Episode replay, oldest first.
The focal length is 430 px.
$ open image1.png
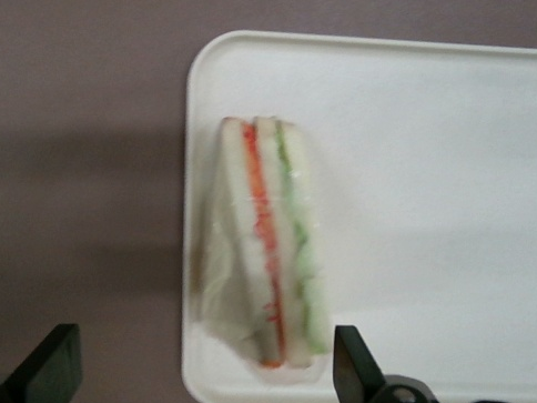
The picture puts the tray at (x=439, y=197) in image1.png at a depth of 306 millimetres.
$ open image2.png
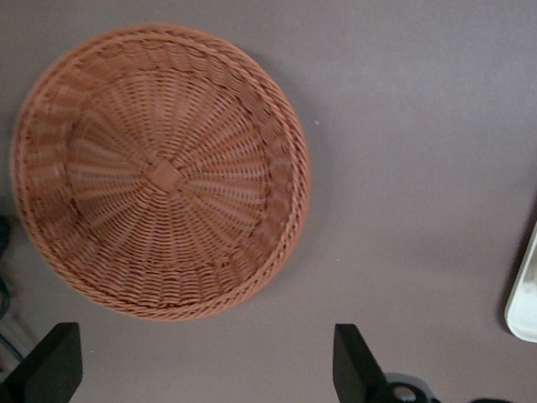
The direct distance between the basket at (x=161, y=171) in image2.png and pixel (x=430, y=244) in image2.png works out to 306 millimetres.
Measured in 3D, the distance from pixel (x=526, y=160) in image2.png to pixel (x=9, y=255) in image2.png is 584 millimetres.
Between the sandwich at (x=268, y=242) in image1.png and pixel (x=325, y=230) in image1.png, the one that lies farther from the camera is pixel (x=325, y=230) in image1.png.
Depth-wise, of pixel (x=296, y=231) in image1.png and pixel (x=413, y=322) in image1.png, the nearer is pixel (x=296, y=231) in image1.png.
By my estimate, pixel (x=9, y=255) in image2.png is 485 millimetres from the camera.
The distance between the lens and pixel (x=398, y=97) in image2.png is 448 millimetres.
